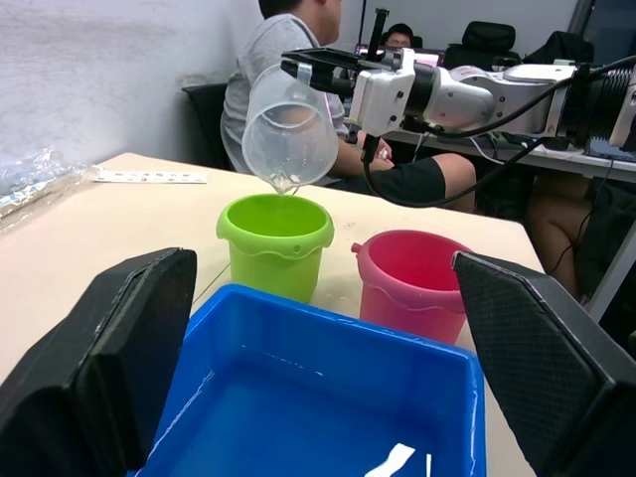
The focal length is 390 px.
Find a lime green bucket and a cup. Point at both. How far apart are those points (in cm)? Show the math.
Lime green bucket: pixel (275, 241), depth ≈ 36.0 cm
Cup: pixel (290, 130), depth ≈ 41.2 cm
Difference across the image ≈ 11.8 cm
Depth difference = 41.2 − 36.0 = 5.2 cm
Total distance = √(difference across the image² + depth difference²) = √(11.8² + 5.2²) = 12.9 cm
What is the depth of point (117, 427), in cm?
6.3
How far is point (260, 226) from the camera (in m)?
0.446
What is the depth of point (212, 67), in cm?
103.0
